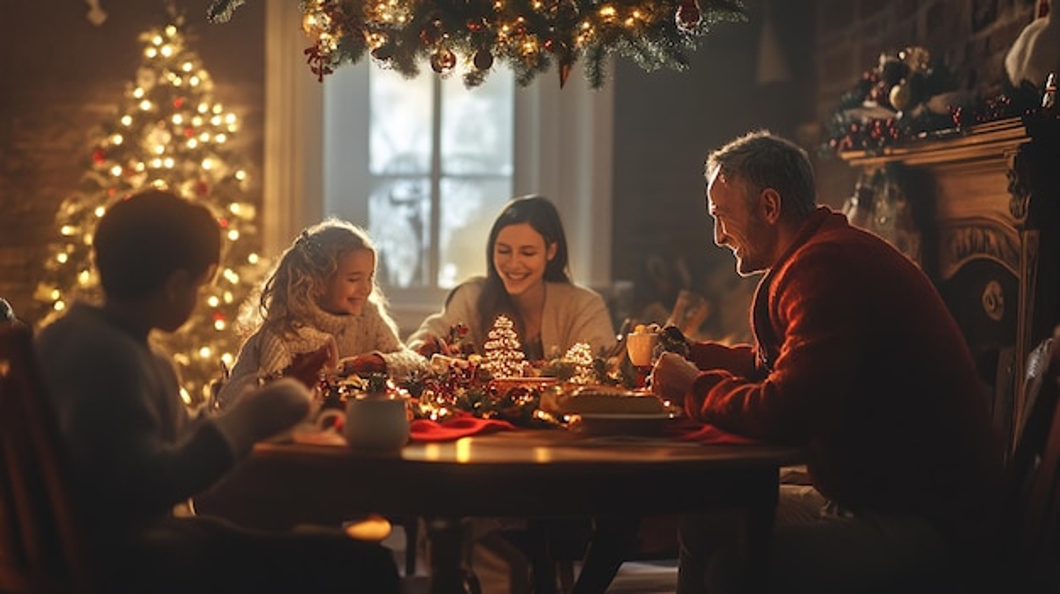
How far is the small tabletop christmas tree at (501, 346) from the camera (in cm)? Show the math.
Edge pixels: (503, 315), (503, 378)
Physical span ~ 15.2 cm
Span in the image = 378 - 315 = 63 px
Focal length ~ 1500 px
Depth = focal length * physical span / span in the image = 1500 * 15.2 / 63 = 361.9 cm
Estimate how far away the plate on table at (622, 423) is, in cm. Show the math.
Edge pixels: (573, 425), (668, 424)
Physical span ~ 17.5 cm
Span in the image = sqrt((668 - 573)**2 + (425 - 424)**2) = 95 px
Depth = focal length * physical span / span in the image = 1500 * 17.5 / 95 = 276.3 cm
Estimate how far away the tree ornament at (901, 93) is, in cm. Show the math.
Edge pixels: (901, 80), (901, 112)
Physical span ~ 11.3 cm
Span in the image = 112 - 80 = 32 px
Depth = focal length * physical span / span in the image = 1500 * 11.3 / 32 = 529.7 cm
